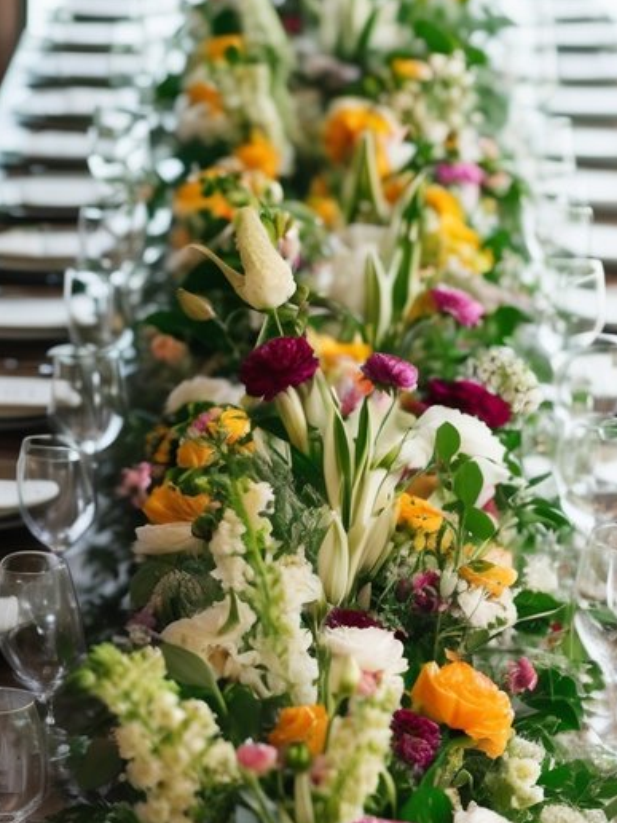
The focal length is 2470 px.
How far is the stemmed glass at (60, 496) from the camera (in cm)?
256.2
